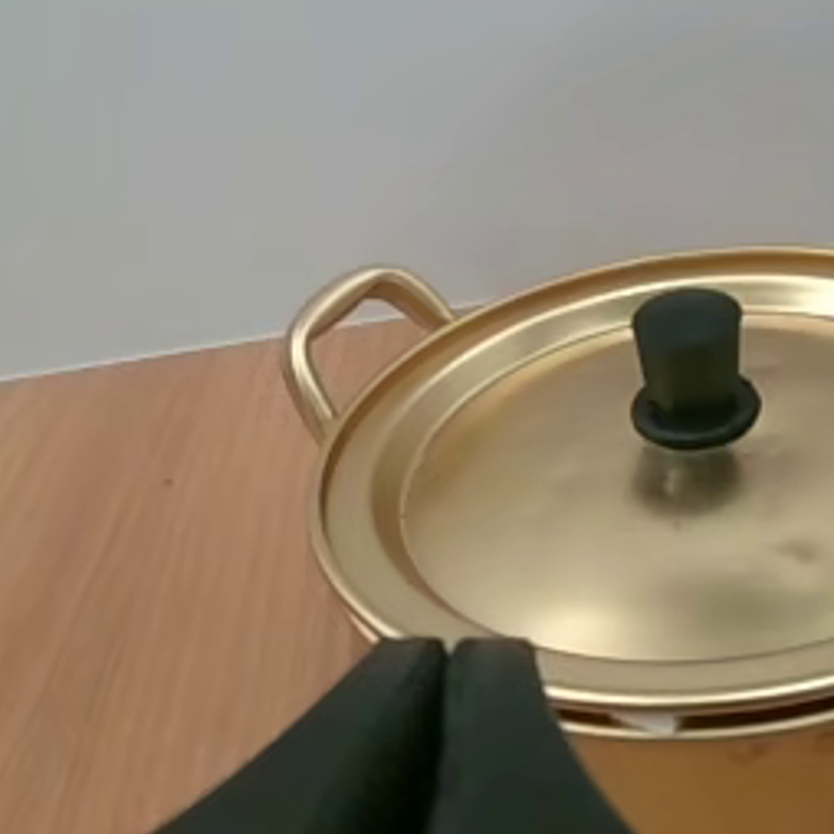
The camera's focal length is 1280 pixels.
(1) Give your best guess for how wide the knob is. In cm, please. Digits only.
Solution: 1.9
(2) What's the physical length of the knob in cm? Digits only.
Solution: 3.2
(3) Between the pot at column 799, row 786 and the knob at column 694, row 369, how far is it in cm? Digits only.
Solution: 7.9
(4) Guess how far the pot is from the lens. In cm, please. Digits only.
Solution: 21.9
